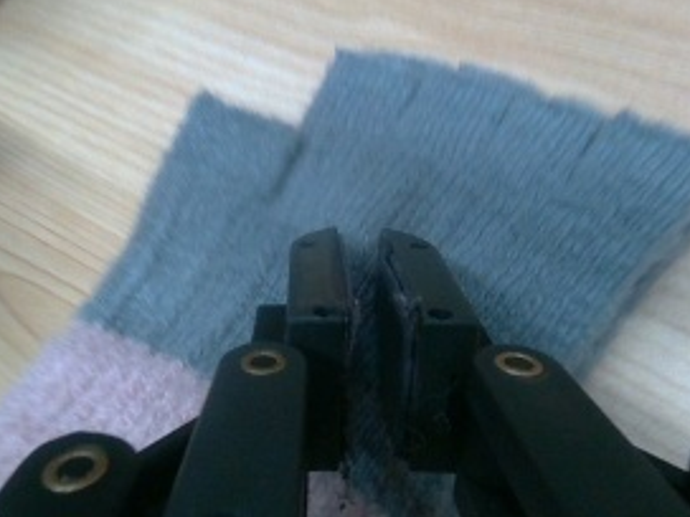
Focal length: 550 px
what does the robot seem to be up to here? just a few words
picking up or handling fabric
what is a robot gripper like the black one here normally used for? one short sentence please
it's used for grabbing and holding things so they can be moved.
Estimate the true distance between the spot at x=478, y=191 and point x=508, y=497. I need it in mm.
Straight line: 73 millimeters.
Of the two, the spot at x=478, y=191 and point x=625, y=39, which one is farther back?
Point x=625, y=39 is further away.
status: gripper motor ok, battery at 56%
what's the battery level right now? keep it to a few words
56%
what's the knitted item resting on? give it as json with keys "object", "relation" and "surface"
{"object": "knitted item", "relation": "on", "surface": "light wood-grain surface"}
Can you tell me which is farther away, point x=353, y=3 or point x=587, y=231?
Point x=353, y=3, by depth.
